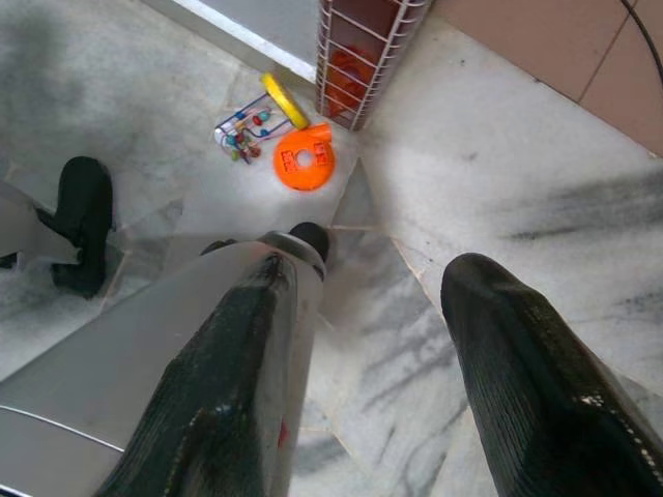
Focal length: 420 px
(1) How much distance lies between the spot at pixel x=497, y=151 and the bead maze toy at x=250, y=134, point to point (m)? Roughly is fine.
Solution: 0.37 m
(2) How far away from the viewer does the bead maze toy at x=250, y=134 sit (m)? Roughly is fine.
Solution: 0.62 m
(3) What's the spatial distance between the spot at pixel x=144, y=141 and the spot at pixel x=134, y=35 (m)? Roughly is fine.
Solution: 0.15 m
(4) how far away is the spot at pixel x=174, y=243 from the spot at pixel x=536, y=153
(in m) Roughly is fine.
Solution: 0.57 m
